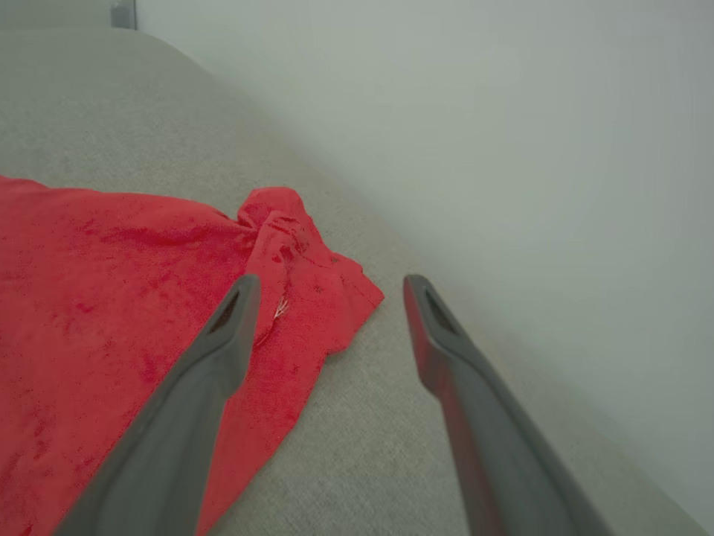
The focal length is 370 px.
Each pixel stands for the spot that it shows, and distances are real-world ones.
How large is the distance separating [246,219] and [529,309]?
16.92 inches

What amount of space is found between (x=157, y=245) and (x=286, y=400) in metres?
0.17

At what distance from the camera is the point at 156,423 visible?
6.2 cm

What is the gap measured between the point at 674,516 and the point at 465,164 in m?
0.44

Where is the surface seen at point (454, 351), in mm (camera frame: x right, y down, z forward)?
(21, 18, 81)

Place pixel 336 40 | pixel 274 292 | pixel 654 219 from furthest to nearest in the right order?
pixel 336 40
pixel 654 219
pixel 274 292

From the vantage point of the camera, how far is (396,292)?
0.38 meters

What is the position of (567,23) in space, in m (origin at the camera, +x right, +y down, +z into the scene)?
(0.220, -0.256, 0.382)

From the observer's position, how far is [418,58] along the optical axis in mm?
484

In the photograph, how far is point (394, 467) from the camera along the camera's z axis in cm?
25.9

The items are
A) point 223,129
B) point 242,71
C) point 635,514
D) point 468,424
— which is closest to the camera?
point 468,424

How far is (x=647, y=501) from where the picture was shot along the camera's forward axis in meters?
0.34

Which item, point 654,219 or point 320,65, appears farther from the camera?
point 320,65

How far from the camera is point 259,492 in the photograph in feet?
0.72

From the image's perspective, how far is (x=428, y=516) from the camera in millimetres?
247

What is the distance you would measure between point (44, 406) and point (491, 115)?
1.707 ft

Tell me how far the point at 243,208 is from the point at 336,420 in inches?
8.12

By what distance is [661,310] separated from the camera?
0.45m

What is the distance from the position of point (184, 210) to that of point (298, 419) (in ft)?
0.63

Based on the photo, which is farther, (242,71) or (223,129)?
(242,71)

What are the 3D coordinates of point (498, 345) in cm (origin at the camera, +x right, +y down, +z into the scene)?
(15.2, 8.3, 40.1)

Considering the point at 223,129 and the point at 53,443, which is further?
the point at 223,129

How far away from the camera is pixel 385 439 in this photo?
0.27 metres
